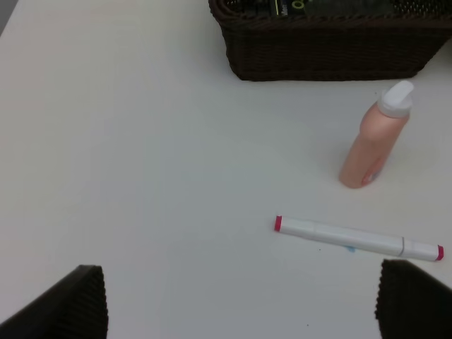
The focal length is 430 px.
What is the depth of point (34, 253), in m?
0.390
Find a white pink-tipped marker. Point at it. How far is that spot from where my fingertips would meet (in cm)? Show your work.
Where the fingertips would meet: pixel (241, 276), depth ≈ 12.4 cm
White pink-tipped marker: pixel (357, 238), depth ≈ 40.8 cm
Forward = object depth - fingertip depth = 40.8 - 12.4 = 28.4 cm
Right of the fingertips ≈ 11.7 cm
Down from the fingertips ≈ 3.3 cm
Straight-line distance = √(forward² + right² + down²) = √(28.4² + 11.7² + 3.3²) = 30.9 cm
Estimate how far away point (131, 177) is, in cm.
44.3
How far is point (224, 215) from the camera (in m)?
0.423
